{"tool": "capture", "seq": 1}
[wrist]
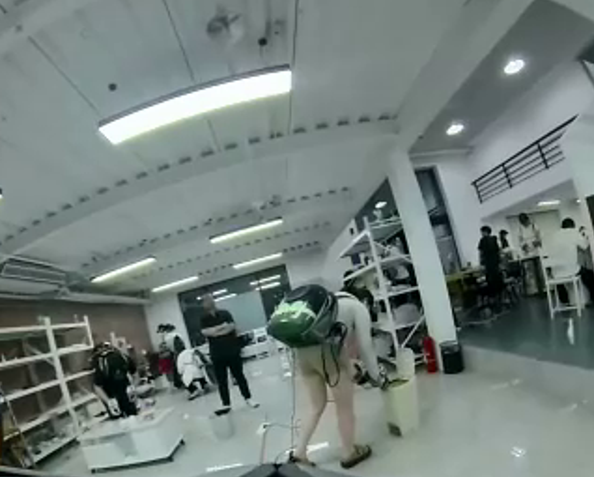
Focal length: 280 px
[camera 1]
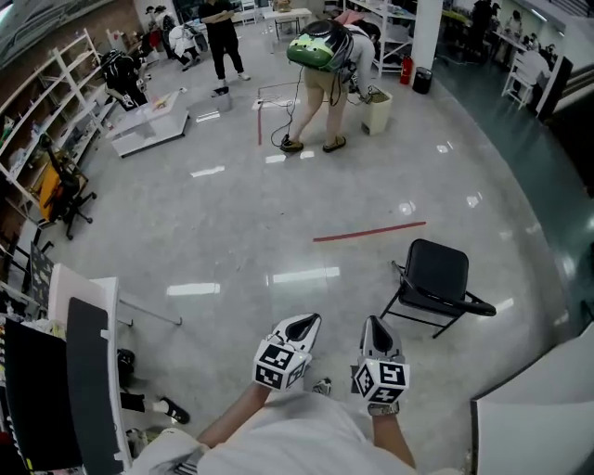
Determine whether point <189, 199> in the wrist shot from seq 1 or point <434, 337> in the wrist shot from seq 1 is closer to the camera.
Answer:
point <434, 337> in the wrist shot from seq 1
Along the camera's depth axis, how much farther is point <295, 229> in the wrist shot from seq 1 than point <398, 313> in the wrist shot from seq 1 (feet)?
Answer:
5.4
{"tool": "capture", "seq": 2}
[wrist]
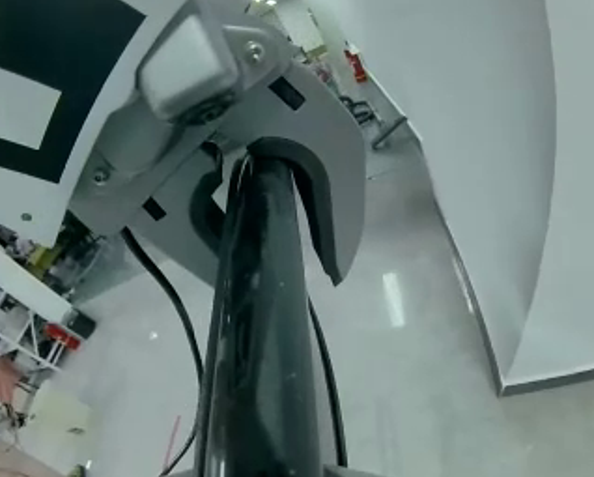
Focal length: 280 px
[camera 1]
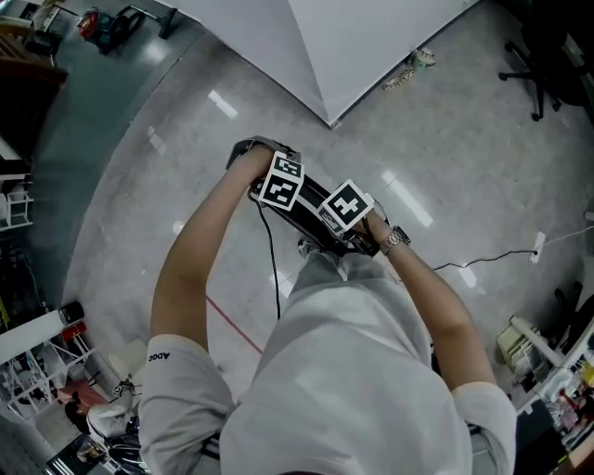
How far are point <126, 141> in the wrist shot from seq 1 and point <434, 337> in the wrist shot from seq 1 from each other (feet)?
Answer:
12.2
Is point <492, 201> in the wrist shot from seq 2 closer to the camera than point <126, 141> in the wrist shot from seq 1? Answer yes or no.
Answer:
Yes.
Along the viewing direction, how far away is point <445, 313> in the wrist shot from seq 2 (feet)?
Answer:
3.3
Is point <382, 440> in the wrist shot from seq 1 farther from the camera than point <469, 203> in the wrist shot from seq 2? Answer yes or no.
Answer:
Yes.
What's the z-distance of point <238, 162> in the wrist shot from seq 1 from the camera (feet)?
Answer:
9.6
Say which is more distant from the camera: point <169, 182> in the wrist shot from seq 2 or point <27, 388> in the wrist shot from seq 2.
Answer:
point <27, 388> in the wrist shot from seq 2
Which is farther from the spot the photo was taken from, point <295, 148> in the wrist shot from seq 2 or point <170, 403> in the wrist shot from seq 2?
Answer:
point <170, 403> in the wrist shot from seq 2
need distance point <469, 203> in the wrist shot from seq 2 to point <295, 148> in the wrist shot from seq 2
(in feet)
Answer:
2.8
